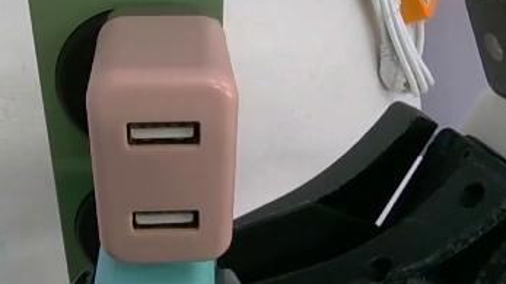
How wide is the pink USB plug, for grasping purposes? -> about 2.5 cm
Compute the depth of the pink USB plug in camera coordinates. -> about 9.5 cm
Can you estimate how long the pink USB plug is? -> about 5.0 cm
